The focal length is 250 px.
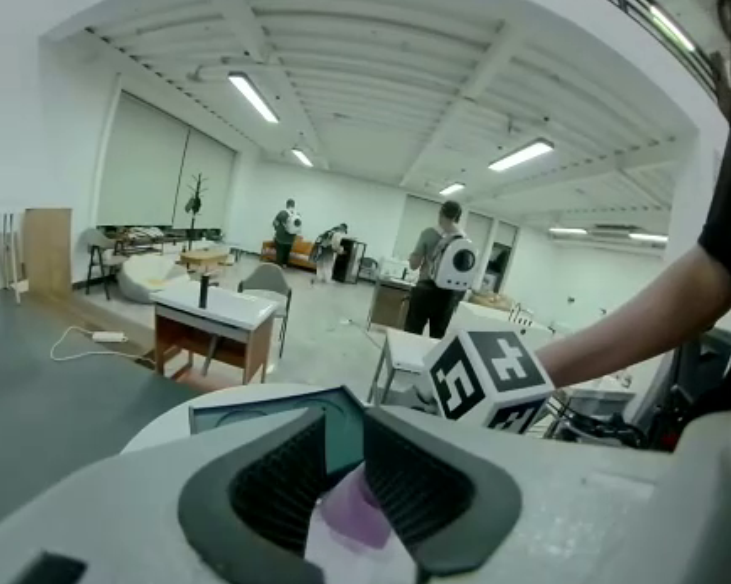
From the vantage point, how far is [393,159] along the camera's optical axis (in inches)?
176.48

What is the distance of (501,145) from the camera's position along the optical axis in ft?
9.665

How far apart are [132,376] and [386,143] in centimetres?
437.8

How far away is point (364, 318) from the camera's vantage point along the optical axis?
12.967 ft

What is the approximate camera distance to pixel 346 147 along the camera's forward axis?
435.4 centimetres

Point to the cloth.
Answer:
(356, 514)

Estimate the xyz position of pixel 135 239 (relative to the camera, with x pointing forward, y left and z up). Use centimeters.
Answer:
(261.0, 305.6, 68.7)

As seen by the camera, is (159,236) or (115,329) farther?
(159,236)

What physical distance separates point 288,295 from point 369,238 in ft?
10.530

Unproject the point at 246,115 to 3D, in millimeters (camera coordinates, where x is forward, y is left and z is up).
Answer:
(3484, 1958, 2992)

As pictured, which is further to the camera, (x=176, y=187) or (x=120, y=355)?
(x=176, y=187)

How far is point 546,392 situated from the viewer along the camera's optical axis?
154 millimetres

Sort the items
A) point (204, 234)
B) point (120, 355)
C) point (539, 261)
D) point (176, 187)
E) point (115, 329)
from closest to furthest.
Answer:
point (120, 355) < point (115, 329) < point (176, 187) < point (204, 234) < point (539, 261)

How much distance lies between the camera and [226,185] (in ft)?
15.865

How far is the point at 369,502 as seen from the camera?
210 mm

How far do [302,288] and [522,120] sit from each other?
4.152 metres

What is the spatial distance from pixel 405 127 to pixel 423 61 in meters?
1.439

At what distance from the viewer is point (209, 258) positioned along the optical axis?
3648mm
